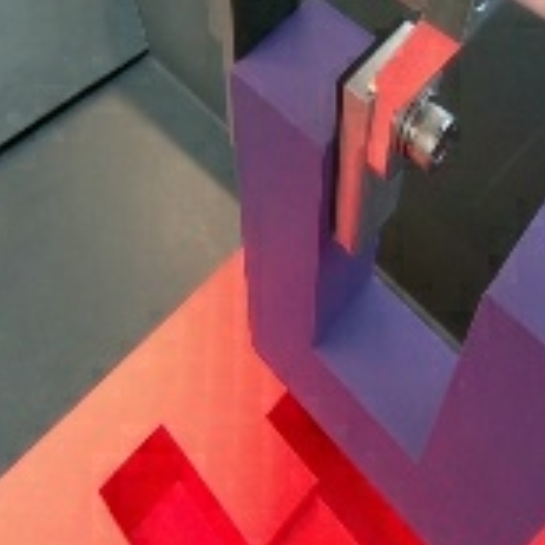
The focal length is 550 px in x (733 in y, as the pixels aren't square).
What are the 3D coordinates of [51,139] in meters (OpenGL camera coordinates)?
(-0.166, 0.075, -0.415)

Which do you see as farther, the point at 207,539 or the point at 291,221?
the point at 207,539

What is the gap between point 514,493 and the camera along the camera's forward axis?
132 mm

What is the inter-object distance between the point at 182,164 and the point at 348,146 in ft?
0.94

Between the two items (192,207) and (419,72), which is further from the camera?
(192,207)

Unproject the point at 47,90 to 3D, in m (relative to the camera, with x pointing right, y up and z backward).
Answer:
(-0.172, 0.104, -0.424)

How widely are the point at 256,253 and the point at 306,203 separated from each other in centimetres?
3.7

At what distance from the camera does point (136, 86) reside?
44.4cm

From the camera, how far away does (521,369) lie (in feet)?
0.36

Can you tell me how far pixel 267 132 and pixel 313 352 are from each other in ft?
0.22

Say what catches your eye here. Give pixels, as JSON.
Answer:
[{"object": "block", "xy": [437, 380]}]

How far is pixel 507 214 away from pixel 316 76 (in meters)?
0.18

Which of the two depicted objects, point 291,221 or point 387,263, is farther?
point 387,263

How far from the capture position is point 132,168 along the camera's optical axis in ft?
1.31

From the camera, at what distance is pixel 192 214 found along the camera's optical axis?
375mm

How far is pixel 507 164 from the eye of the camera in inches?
10.84

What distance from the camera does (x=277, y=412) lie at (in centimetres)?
25.0

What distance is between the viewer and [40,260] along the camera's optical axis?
35.9 centimetres
